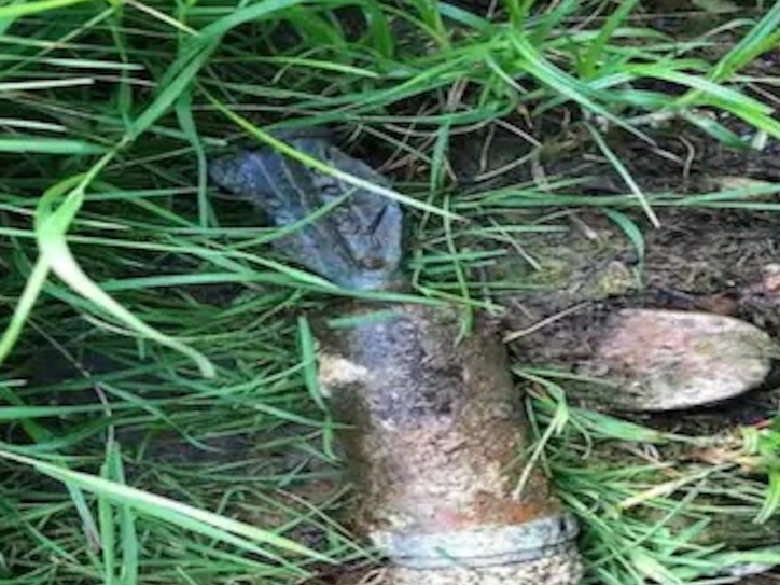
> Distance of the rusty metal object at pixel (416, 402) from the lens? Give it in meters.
0.807
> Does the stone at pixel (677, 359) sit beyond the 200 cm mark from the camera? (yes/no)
No.
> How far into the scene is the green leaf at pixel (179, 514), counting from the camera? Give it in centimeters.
76.4
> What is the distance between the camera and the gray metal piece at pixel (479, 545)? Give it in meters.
0.807
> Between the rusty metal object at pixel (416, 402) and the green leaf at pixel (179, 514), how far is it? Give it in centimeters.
11.4
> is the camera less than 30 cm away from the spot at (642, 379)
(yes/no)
No.
